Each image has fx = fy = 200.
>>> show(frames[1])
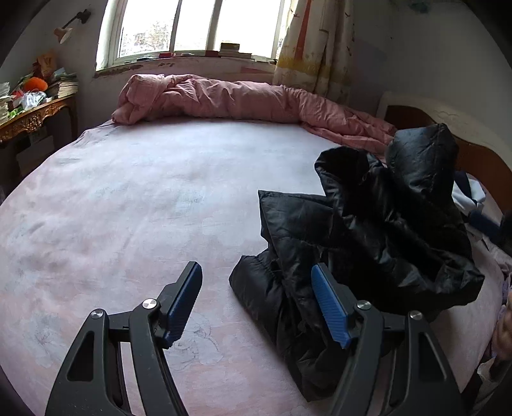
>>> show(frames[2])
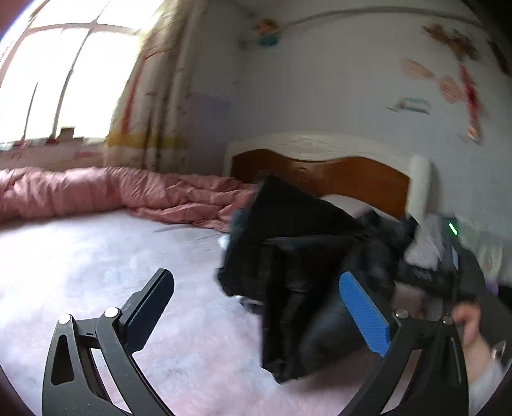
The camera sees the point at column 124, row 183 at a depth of 0.798 metres.
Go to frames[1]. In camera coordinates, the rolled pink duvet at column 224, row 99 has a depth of 0.821 metres.
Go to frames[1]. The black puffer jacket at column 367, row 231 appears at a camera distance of 0.132 metres.
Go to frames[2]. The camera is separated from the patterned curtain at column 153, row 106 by 0.941 metres.
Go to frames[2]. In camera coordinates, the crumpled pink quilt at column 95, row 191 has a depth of 0.709 metres.
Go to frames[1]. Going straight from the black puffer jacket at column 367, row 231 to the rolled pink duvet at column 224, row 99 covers 0.920 metres.
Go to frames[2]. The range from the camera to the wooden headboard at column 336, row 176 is 1.032 metres.
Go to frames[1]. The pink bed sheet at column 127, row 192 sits 0.307 metres from the camera.
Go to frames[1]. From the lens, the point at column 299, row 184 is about 0.431 metres away.
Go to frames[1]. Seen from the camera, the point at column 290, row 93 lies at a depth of 0.930 metres.
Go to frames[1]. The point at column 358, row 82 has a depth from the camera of 1.132 metres.
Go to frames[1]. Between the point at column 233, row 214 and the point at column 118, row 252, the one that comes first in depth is the point at column 118, row 252.
